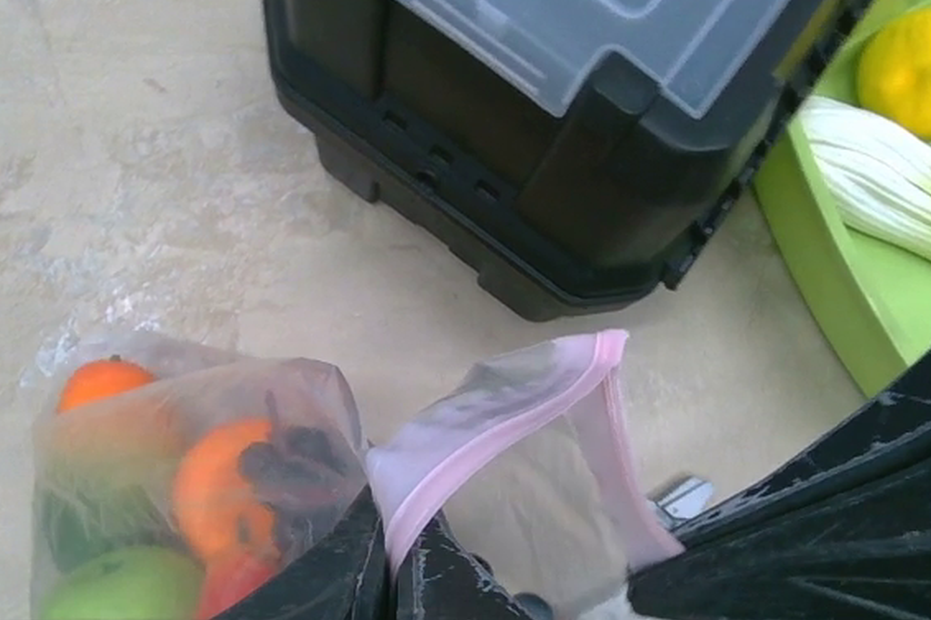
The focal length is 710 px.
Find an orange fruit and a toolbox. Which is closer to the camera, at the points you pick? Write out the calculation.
Orange fruit: at (222, 517), depth ~ 32.0 cm
Toolbox: at (558, 111), depth ~ 22.5 cm
Depths: 22.5 < 32.0
Answer: toolbox
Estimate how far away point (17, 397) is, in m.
0.38
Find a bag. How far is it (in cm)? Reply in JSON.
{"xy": [199, 448], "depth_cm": 33.8}
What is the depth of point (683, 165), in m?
0.22
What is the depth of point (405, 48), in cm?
25.2
